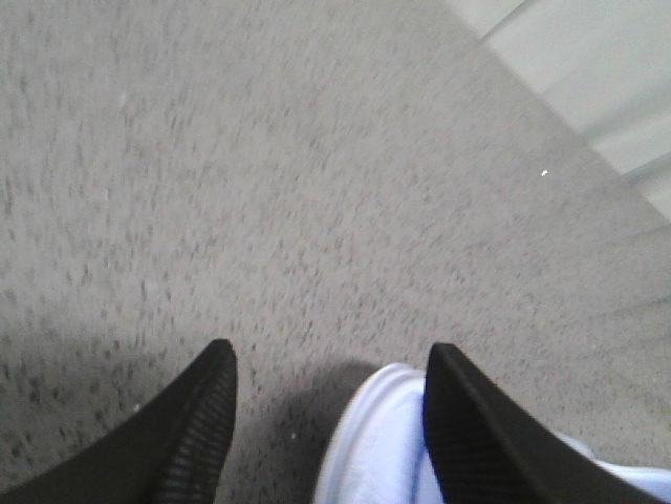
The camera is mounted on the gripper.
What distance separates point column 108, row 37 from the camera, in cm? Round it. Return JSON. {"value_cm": 21}
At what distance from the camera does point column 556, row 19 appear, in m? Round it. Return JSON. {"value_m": 0.45}
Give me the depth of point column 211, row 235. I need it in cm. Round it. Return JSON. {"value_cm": 21}
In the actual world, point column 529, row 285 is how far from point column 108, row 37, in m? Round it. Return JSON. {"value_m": 0.30}
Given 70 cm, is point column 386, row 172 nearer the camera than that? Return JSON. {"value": true}
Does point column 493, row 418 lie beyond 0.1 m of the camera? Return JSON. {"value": false}
